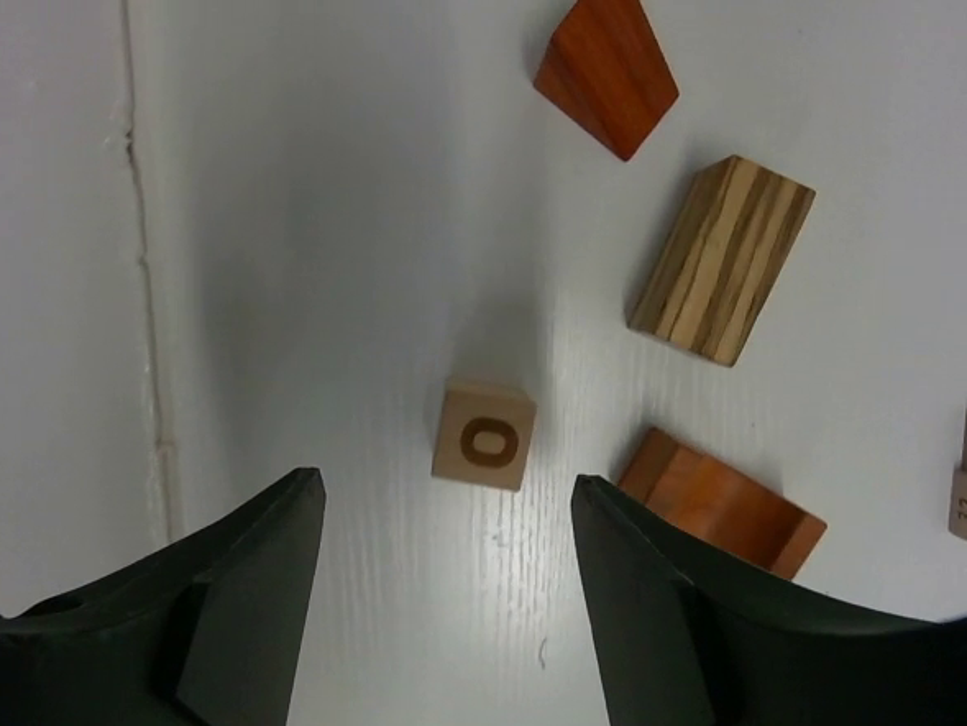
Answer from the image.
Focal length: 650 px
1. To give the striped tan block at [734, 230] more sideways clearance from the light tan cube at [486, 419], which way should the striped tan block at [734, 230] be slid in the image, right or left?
right
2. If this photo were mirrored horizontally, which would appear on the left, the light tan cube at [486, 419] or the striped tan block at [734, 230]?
the striped tan block
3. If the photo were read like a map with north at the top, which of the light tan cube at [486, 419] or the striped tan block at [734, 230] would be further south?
the light tan cube
